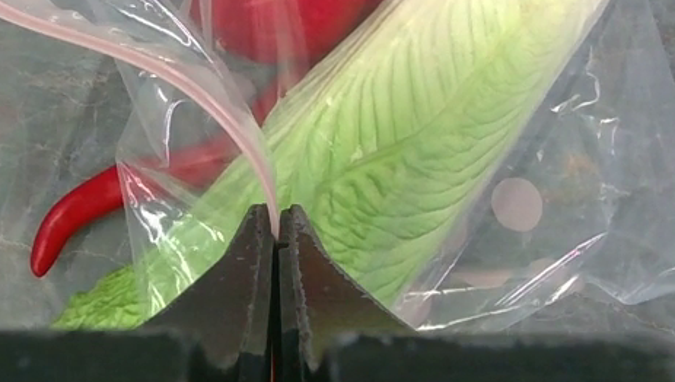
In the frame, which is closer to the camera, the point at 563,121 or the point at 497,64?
the point at 497,64

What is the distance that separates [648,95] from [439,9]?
0.568ft

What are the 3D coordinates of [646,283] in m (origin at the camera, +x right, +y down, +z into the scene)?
(0.153, 0.045, 0.332)

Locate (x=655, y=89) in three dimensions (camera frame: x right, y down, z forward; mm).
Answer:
(168, -55, 345)

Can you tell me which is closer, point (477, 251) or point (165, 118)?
point (165, 118)

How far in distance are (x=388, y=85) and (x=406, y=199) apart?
0.039 m

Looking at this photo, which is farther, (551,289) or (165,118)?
(551,289)

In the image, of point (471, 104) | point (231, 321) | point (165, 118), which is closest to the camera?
point (231, 321)

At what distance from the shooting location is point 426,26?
22.3 centimetres

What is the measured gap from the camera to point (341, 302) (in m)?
0.090

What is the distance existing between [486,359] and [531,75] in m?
0.227

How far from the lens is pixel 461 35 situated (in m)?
0.229

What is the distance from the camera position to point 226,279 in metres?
0.098

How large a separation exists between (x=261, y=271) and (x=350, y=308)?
0.065ft

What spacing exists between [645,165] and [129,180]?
259mm

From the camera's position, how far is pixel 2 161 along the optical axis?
245 mm

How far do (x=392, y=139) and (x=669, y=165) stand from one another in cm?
20.0

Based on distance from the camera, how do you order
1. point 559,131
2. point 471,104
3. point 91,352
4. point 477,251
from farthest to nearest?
point 559,131, point 477,251, point 471,104, point 91,352

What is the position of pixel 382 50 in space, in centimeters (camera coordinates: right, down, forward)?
(1.5, -4.9, 21.8)

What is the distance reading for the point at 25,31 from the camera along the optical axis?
0.825ft

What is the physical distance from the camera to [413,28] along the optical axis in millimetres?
221

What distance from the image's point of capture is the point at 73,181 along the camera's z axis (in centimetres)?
25.3

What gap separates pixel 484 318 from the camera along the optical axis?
30.2cm
